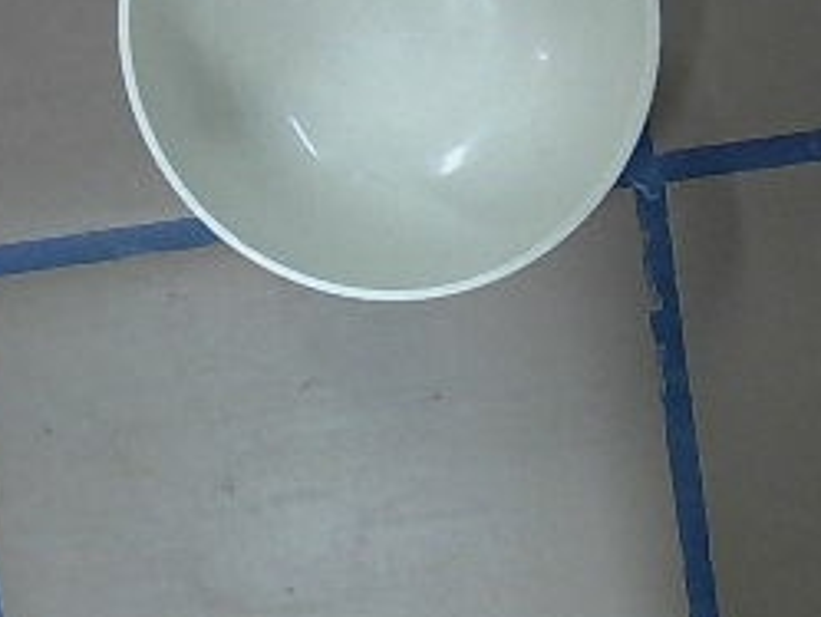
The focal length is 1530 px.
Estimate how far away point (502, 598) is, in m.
0.519
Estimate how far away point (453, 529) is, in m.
0.516
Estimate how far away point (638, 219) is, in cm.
50.4
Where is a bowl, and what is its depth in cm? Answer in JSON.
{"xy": [394, 28], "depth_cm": 49.7}
